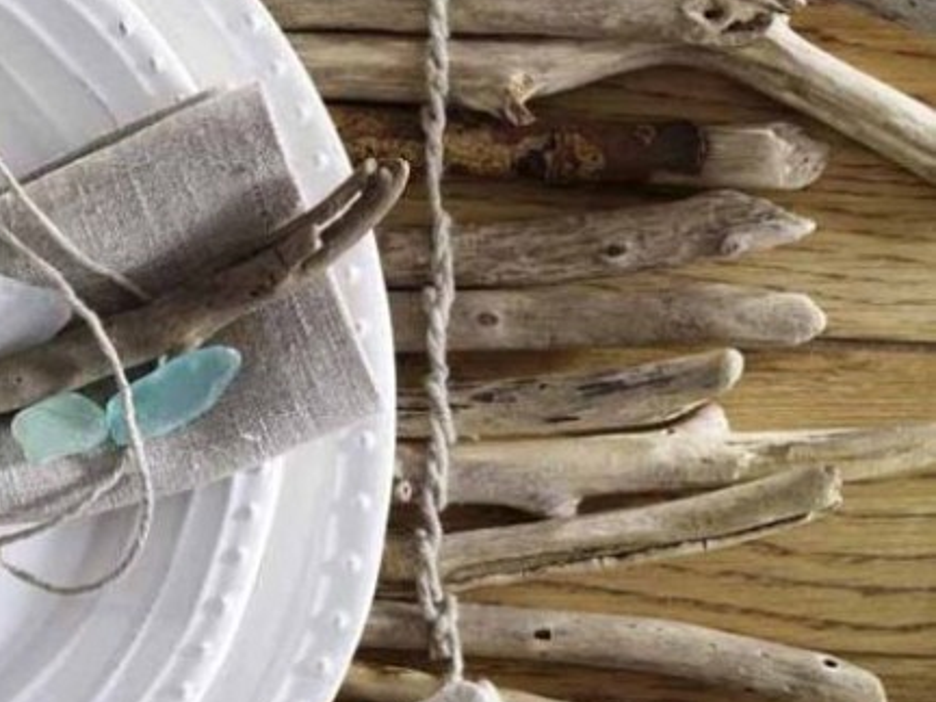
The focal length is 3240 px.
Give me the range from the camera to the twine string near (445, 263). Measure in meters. about 0.715 m
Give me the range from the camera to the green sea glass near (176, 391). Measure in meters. about 0.643 m
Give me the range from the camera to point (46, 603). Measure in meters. about 0.677 m
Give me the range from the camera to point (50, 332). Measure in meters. about 0.644 m
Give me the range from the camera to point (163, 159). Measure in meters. about 0.644 m
